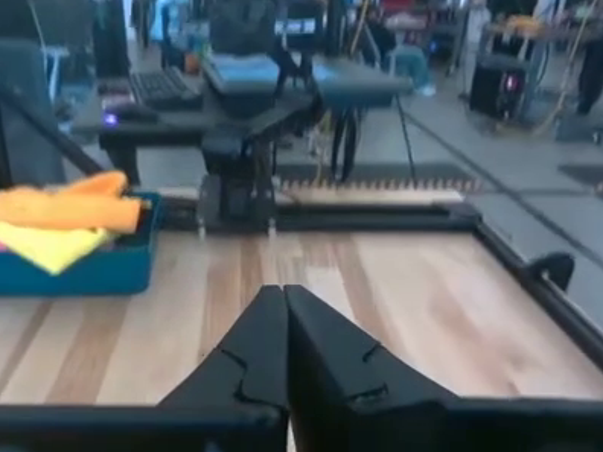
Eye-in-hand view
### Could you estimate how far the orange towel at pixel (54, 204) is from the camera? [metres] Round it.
0.55 metres.

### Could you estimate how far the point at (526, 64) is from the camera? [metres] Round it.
4.82 metres.

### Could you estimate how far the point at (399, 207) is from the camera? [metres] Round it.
0.83 metres.

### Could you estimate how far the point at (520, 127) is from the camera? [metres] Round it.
4.81 metres.

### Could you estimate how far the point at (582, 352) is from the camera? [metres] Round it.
0.56 metres.

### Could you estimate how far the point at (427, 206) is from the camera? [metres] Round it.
0.84 metres.

